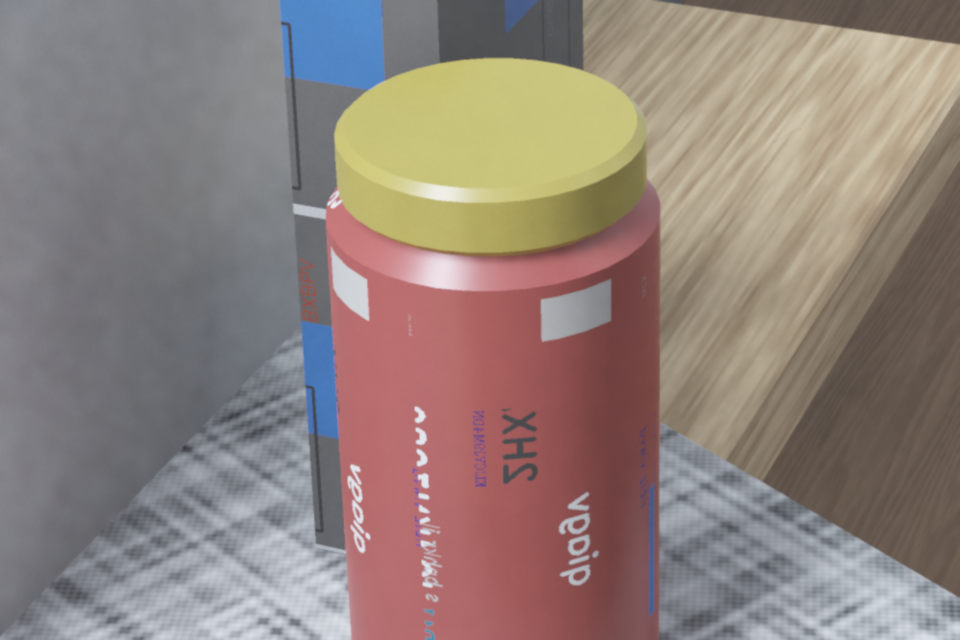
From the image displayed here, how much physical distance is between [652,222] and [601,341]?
0.089ft

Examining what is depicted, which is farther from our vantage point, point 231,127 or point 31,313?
point 231,127

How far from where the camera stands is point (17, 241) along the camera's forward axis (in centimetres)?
66.7

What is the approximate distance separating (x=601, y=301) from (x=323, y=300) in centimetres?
10.8

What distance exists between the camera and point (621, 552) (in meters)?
0.627

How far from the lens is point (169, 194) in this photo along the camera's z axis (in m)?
0.730

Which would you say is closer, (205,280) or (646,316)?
(646,316)

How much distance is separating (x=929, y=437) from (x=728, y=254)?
151.3 centimetres

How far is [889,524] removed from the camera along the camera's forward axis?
222.3cm

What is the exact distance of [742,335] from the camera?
804mm

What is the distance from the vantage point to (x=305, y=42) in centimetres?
65.0

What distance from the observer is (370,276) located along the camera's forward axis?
1.944ft

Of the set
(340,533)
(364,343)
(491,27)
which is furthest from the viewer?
(340,533)

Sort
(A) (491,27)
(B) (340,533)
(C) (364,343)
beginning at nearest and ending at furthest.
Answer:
(C) (364,343) → (A) (491,27) → (B) (340,533)

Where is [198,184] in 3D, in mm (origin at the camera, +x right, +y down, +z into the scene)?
(-70, -34, 743)

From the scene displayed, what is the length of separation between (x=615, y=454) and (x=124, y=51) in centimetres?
16.5

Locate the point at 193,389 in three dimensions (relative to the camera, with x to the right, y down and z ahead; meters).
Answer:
(-0.073, 0.018, 0.761)

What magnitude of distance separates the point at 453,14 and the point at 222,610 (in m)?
0.155

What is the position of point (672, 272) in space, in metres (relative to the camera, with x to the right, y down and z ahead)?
(0.054, -0.013, 0.835)

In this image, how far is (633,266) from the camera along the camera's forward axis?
59.6cm

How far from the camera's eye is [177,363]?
0.750 m

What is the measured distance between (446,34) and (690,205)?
0.241m
